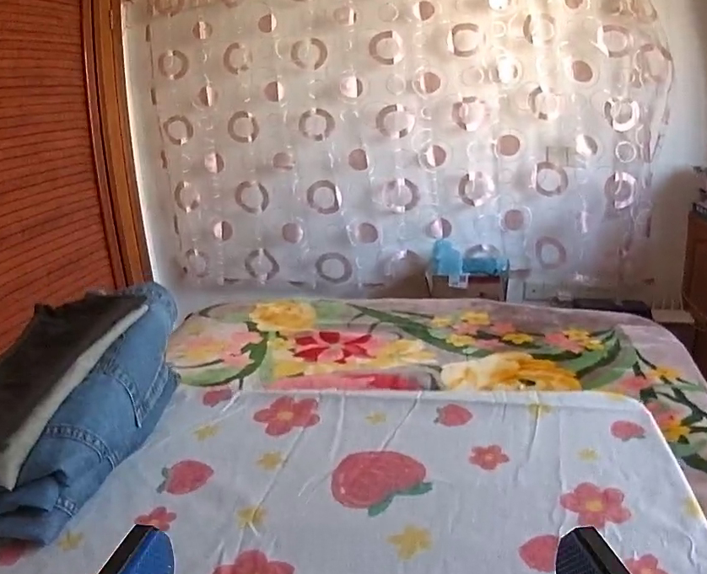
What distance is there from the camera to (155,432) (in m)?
0.568

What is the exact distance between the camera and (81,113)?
1339 mm

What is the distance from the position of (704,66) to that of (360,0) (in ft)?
4.513

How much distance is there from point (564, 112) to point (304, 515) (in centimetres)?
194.2

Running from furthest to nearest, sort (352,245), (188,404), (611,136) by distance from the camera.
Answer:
(352,245), (611,136), (188,404)

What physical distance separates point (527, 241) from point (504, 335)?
0.828 meters

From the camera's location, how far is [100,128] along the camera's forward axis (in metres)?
1.415

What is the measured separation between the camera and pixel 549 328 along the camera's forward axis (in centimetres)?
144.9

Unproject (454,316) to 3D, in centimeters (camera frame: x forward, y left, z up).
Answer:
(153.4, -28.6, -8.0)

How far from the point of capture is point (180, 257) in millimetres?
2486

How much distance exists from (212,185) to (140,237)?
61.6 centimetres

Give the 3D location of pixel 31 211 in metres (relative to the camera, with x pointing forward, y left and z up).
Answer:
(1.184, 0.795, 0.229)

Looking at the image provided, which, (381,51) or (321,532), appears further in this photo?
(381,51)

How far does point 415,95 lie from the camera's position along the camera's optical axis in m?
2.067

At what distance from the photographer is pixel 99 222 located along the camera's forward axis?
1441 mm

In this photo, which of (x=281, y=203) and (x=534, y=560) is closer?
(x=534, y=560)

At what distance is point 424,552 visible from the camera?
373 mm

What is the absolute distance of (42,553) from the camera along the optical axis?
1.263 feet

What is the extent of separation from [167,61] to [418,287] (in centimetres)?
152.9

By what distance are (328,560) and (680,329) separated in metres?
1.942

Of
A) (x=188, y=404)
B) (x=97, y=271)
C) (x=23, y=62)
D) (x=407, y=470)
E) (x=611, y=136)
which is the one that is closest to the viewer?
(x=407, y=470)

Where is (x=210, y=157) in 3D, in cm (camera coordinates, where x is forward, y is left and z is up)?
(231.3, 62.3, 59.3)

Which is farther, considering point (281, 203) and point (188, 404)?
point (281, 203)
